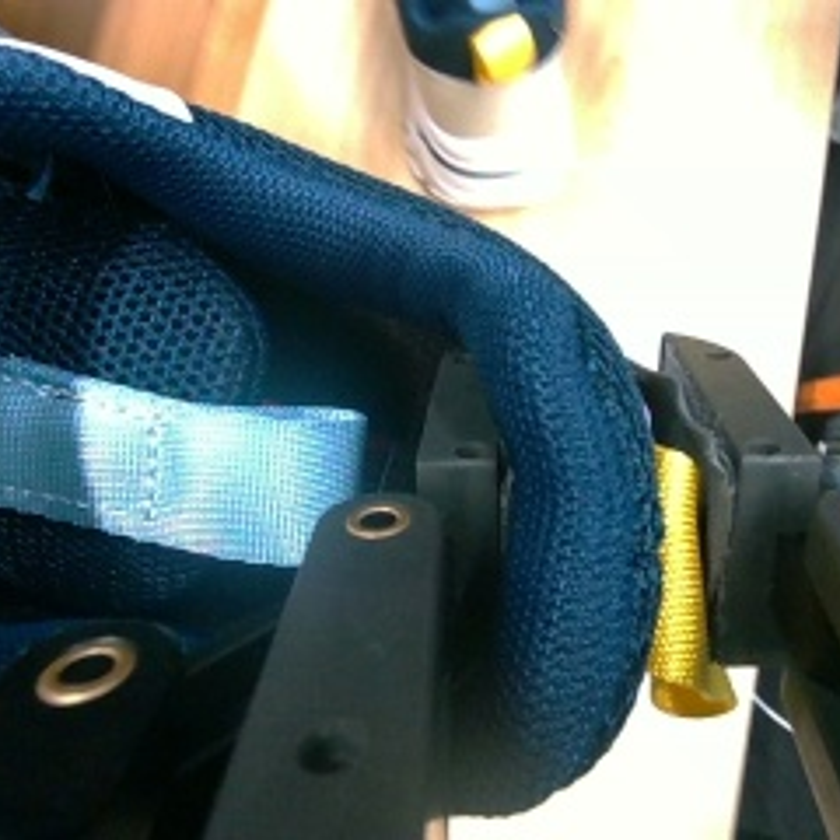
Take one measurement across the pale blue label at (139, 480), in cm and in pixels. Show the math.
Real span ≈ 2.0 cm
Endpoints: (130, 536), (154, 395)
Span in pixels = sqrt((154 - 130)^2 + (536 - 395)^2) = 143 px
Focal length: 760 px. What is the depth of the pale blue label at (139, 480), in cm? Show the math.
Distance from the camera = focal length * real span / span in pixels = 760 * 2.0 / 143 = 10.6 cm
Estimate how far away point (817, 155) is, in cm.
39.8
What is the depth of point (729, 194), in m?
0.393
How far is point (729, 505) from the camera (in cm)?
8.6
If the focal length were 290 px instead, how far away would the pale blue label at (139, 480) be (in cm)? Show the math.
Distance from the camera = focal length * real span / span in pixels = 290 * 2.0 / 143 = 4.1 cm
